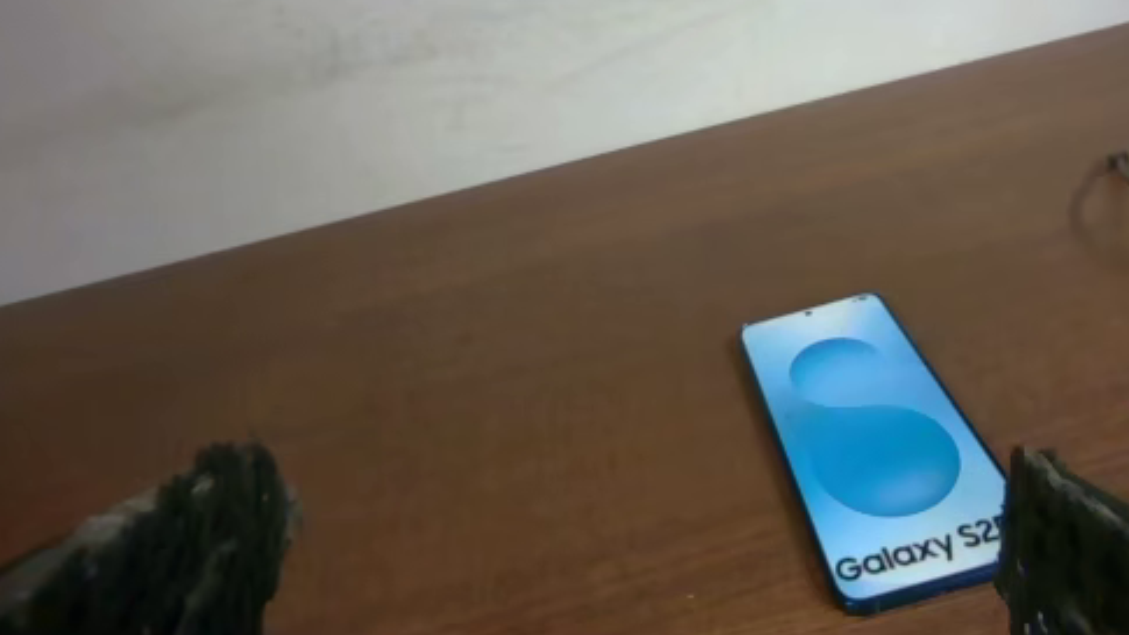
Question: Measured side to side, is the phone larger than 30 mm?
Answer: yes

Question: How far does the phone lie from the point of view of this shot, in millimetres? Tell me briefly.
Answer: About 291 mm.

